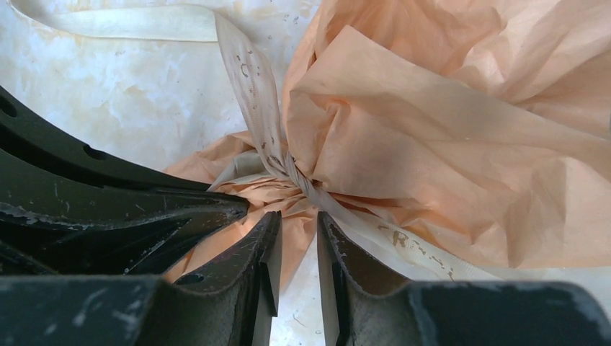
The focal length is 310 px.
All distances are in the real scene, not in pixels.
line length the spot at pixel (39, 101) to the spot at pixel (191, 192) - 226 mm
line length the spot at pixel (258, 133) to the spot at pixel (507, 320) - 139 mm
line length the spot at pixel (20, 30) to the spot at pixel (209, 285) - 339 mm
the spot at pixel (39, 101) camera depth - 269 mm
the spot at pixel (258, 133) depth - 158 mm
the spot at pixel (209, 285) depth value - 67 mm
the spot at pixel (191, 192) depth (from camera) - 150 mm
